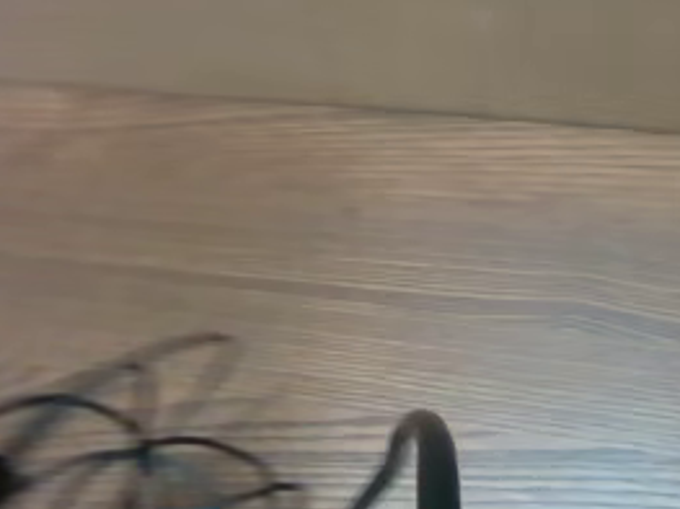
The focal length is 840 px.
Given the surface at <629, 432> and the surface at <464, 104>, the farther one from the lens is the surface at <464, 104>.
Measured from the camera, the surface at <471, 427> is 56.1 centimetres away.
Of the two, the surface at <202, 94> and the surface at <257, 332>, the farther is the surface at <202, 94>.
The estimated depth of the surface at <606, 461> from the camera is 52.8 centimetres.
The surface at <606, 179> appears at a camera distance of 62.9 centimetres.
